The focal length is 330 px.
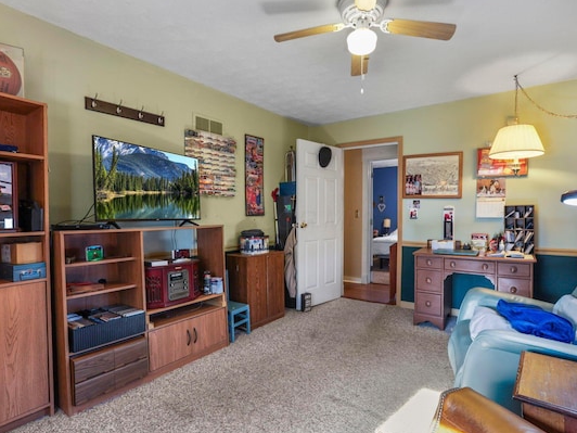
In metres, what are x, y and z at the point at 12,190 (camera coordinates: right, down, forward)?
(-1.54, -0.15, 1.94)

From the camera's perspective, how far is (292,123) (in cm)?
457

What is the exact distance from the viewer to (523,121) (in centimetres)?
328

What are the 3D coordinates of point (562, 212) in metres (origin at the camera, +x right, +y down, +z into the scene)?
(2.75, -0.04, 3.12)

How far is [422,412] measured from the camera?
1.90 metres

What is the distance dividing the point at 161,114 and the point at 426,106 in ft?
9.70

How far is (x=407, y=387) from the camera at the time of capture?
2184mm

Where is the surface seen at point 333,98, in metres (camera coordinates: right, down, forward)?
(0.52, -1.33, 3.68)

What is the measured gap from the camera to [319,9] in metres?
2.08

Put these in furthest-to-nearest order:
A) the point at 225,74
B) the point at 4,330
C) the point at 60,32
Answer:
the point at 225,74 > the point at 60,32 > the point at 4,330

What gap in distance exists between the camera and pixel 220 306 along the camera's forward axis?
2.96 meters

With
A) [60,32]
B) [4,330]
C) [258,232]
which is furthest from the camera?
[258,232]

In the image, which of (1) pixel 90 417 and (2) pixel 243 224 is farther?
(2) pixel 243 224

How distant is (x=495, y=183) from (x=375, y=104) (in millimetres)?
1614

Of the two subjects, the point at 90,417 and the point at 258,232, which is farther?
the point at 258,232

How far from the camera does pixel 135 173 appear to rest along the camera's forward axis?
253 cm

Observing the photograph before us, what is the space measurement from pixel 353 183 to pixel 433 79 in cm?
255

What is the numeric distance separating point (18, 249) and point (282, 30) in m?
2.14

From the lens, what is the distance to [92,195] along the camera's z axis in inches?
101

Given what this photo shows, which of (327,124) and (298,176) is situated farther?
(327,124)

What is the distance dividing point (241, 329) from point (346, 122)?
3.01m

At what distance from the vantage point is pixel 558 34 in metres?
2.22

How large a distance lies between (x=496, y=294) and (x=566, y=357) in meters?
0.95
